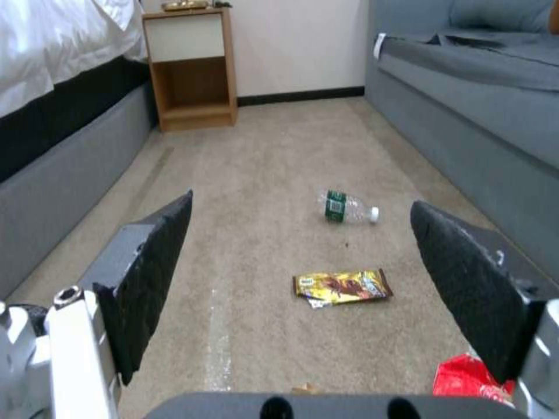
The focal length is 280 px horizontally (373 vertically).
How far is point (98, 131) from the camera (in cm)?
102.8
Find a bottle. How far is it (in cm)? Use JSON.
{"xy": [340, 207], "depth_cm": 80.2}
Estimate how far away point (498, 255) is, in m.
0.086
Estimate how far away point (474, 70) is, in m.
0.784
